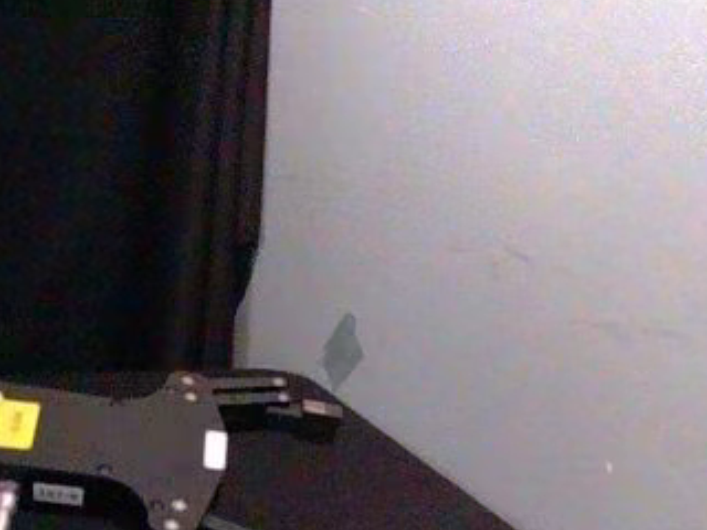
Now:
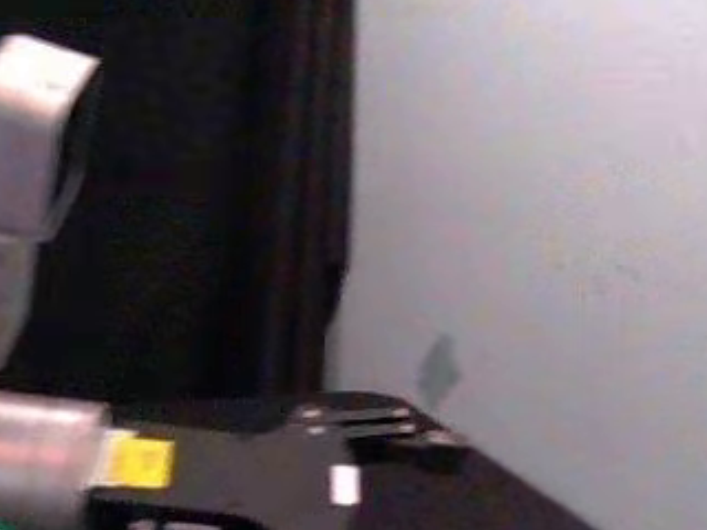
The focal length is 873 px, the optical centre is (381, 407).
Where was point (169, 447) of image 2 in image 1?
[37, 408]
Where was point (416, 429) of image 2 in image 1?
[292, 398]
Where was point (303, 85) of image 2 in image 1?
[216, 60]
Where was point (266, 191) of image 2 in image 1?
[176, 165]
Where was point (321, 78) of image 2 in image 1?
[234, 54]
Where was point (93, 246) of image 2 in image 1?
out of view
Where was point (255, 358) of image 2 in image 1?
[162, 334]
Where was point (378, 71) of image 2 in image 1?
[292, 50]
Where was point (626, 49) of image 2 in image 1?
[523, 40]
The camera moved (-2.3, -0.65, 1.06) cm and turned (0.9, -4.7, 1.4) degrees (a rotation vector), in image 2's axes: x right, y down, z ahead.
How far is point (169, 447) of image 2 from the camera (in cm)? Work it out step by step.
Same point in image 1: (37, 408)
Lens distortion: small
Corrected for the turn = (37, 408) rotated by (-0.9, 4.7, -1.4) degrees = (118, 429)
Disparity in x = 118 - 169 = -51 px
Pixels from centre = 118 - 381 = -263 px
Depth = (focal length * move right - pixels from centre * move ahead) / disparity = (873 * (-2.3) - (-263) * 1.06) / (-51) = (-2007.9 - (-278.78)) / (-51) = -1729.12 / (-51) = 33.9 cm
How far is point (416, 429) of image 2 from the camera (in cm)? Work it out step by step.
Same point in image 1: (292, 398)
Lens distortion: small
Corrected for the turn = (292, 398) rotated by (-0.9, 4.7, -1.4) degrees = (364, 413)
Disparity in x = 364 - 416 = -52 px
Pixels from centre = 364 - 381 = -17 px
Depth = (focal length * move right - pixels from centre * move ahead) / disparity = (873 * (-2.3) - (-17) * 1.06) / (-52) = (-2007.9 - (-18.02)) / (-52) = -1989.88 / (-52) = 38.3 cm
